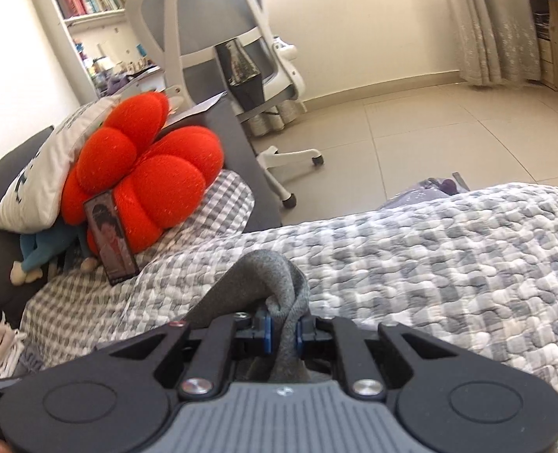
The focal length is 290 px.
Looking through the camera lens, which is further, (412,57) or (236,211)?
(412,57)

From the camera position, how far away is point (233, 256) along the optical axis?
38.3cm

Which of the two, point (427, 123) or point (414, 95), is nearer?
point (427, 123)

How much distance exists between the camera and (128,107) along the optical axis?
487 millimetres

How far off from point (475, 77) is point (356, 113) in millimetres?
895

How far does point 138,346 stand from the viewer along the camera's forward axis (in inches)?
2.82

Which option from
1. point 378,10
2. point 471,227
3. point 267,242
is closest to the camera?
point 471,227

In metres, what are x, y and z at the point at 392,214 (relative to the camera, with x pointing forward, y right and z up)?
(0.338, 0.139, 0.016)

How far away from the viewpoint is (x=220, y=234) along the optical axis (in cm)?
55.5

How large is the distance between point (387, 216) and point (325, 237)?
81 mm

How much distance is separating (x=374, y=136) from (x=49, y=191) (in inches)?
55.59

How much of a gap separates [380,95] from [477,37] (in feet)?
2.83

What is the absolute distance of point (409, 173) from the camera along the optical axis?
106.5 cm

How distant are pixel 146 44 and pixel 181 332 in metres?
0.98

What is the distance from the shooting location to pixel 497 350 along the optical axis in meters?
0.16

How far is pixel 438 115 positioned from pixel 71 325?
1.78 metres

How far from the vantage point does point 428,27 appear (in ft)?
4.81

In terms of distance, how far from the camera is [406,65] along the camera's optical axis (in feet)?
5.57

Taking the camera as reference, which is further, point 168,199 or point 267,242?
point 168,199

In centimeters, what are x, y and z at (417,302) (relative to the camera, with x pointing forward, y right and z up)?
(22.6, 12.0, -6.6)

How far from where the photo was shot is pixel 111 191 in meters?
0.44

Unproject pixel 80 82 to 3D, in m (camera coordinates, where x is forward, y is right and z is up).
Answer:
(1.038, -0.963, 0.704)

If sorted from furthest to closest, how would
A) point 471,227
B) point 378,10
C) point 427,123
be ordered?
point 378,10 > point 427,123 > point 471,227
